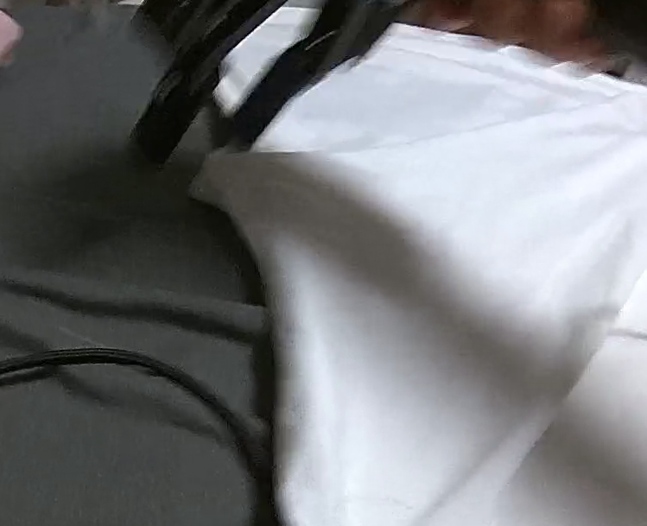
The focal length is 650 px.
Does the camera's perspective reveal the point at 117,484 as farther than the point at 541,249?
No

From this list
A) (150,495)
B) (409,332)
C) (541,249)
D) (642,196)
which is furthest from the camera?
(642,196)

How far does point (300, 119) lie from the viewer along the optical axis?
14.56 inches

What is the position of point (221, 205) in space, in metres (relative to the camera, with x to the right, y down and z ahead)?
(-0.046, -0.027, 0.294)

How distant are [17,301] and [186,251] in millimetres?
72

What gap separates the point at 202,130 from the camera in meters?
0.353

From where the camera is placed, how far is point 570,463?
20.5 centimetres

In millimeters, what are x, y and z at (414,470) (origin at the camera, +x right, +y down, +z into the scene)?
(28, 63, 191)

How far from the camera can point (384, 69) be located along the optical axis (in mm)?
457

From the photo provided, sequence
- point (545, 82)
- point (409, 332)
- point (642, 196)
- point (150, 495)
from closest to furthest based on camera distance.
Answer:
point (150, 495), point (409, 332), point (642, 196), point (545, 82)

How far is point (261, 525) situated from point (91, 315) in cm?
10.5

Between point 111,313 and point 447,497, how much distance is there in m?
0.136

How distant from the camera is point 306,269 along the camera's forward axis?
25.8 centimetres

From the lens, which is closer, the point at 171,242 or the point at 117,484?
the point at 117,484

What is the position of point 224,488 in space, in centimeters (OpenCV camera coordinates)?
(-2.9, 6.5, 17.8)

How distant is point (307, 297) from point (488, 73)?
0.339 m

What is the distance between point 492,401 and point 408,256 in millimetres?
82

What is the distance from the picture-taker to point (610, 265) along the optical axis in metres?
0.311

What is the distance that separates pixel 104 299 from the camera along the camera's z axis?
0.233 meters

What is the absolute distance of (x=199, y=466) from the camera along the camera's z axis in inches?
7.18

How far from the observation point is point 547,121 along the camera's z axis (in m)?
0.447

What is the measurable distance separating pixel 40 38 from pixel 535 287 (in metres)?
0.413

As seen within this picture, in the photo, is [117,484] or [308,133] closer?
[117,484]
